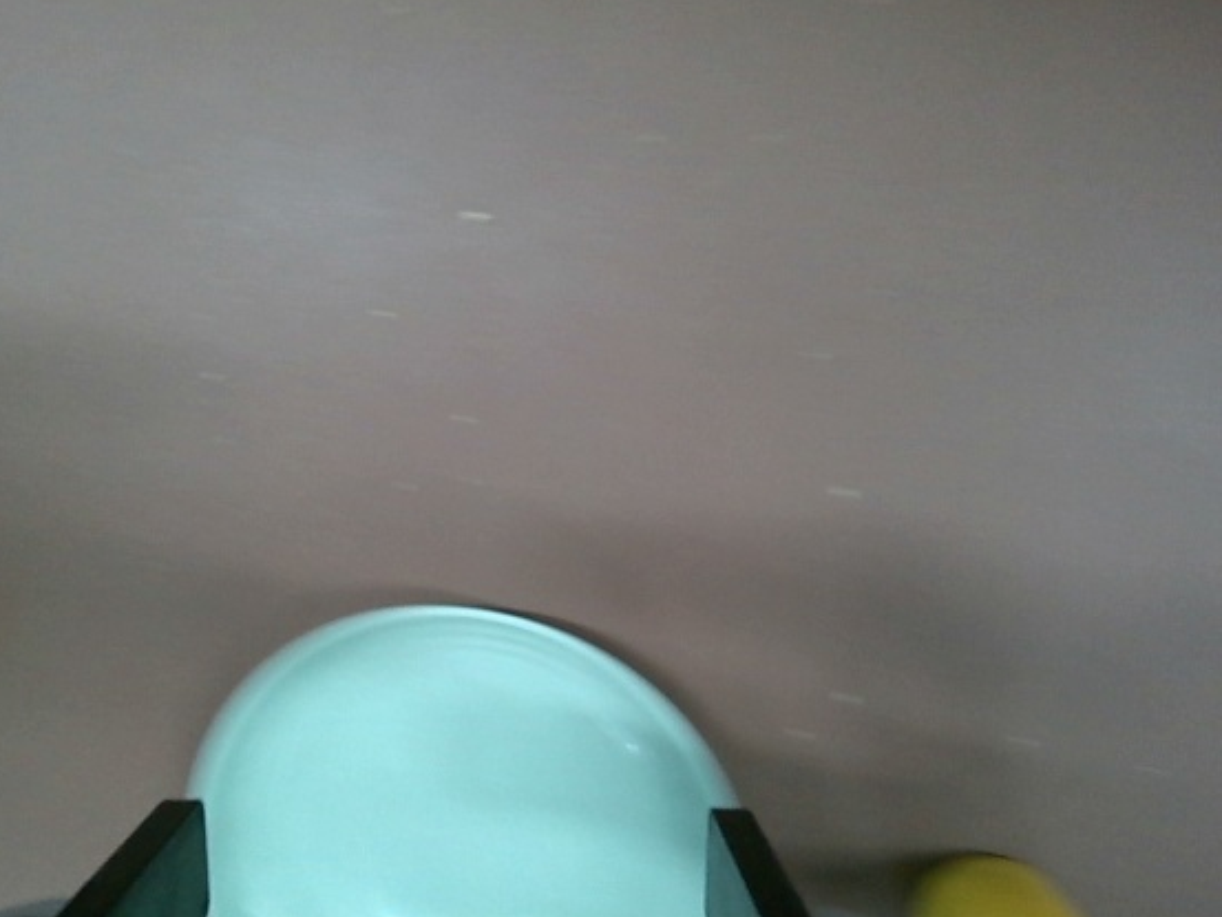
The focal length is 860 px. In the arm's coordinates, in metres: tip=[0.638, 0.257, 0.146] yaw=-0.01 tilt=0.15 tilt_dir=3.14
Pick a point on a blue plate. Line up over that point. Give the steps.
Blue plate: at (458, 803)
Spot straight below the gripper: (542, 645)
Offset right in the image ≈ -0.034 m
Offset up in the image ≈ -0.066 m
Image right, in the arm's axes = (cos(yaw), sin(yaw)) = (cos(-0.01), sin(-0.01)) = (1.000, -0.010)
Image up, in the arm's axes = (-sin(yaw), cos(yaw)) = (0.010, 1.000)
Move = offset right * image right + offset up * image up = -0.034 * (1.000, -0.010) + (-0.066) * (0.010, 1.000) = (-0.035, -0.066) m
New position = tip + move = (0.638, 0.257) + (-0.035, -0.066) = (0.603, 0.191) m
Length of the move = sqrt((-0.035)^2 + (-0.066)^2) = 0.075 m
Lined up already (within 0.02 m)? 0.075 >= 0.02, so no
